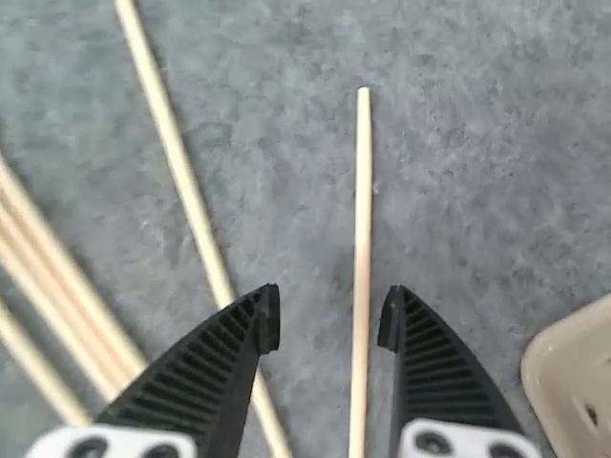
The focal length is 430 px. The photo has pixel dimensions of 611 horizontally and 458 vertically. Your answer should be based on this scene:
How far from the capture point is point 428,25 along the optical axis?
0.162 metres

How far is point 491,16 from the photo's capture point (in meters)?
0.164

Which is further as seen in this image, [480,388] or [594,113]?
[594,113]

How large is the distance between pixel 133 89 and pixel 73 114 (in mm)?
23

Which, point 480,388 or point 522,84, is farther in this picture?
point 522,84

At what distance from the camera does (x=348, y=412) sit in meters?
0.163

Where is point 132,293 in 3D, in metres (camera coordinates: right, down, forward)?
(-0.066, 0.023, 0.157)

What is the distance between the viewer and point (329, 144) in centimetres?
16.0

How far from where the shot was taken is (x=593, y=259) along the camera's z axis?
16.8cm

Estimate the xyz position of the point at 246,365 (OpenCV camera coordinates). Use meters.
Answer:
(-0.017, 0.033, 0.105)

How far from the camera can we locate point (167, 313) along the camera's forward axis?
0.517 ft

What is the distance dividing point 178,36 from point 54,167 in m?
0.064

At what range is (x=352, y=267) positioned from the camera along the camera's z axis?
162 mm

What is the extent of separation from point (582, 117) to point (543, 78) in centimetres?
2.2

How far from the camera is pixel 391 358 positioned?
0.163 meters

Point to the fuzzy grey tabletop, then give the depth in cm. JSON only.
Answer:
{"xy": [477, 143], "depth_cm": 16.4}

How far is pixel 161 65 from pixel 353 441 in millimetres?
155
